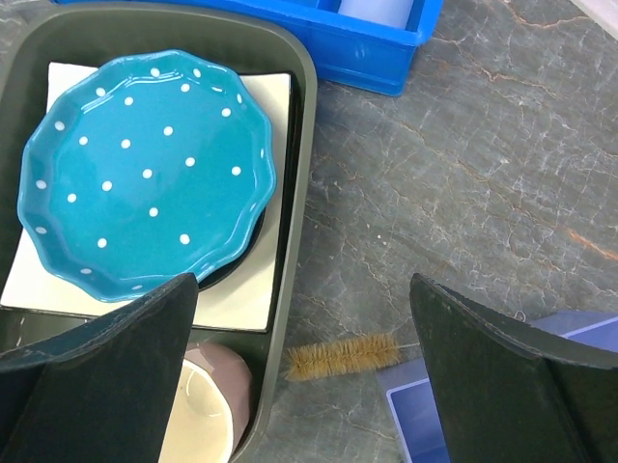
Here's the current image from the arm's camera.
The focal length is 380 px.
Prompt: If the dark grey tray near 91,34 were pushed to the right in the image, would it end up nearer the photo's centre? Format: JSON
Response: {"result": "yes"}

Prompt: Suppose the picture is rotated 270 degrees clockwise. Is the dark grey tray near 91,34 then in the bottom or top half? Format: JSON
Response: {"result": "bottom"}

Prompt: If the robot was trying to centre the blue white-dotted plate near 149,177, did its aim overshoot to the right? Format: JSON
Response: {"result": "yes"}

